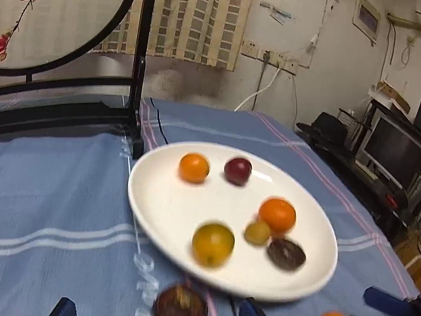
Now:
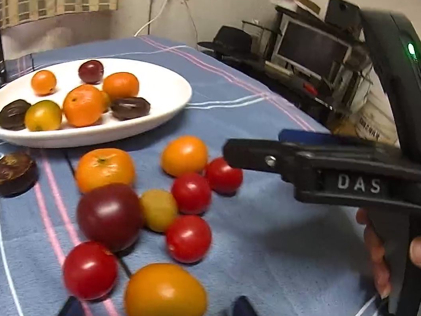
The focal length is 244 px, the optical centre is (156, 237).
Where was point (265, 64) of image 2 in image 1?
[355, 163]
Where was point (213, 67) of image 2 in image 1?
[333, 185]
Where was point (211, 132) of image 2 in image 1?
[338, 288]
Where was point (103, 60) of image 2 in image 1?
[251, 160]
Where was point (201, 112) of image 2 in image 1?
hidden
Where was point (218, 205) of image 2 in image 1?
out of view
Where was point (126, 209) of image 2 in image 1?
out of view
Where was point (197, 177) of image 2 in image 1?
out of view
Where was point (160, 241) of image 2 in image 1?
out of view
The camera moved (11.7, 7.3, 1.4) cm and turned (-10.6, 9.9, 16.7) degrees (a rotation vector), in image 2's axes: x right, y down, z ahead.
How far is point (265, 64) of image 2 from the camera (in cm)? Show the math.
In image 1: (355, 163)
Lens distortion: too large to triangulate
Depth by eye ≈ 84.1 cm
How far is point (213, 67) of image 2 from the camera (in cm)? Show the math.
In image 1: (333, 185)
Lens distortion: too large to triangulate
Depth by eye ≈ 38.8 cm
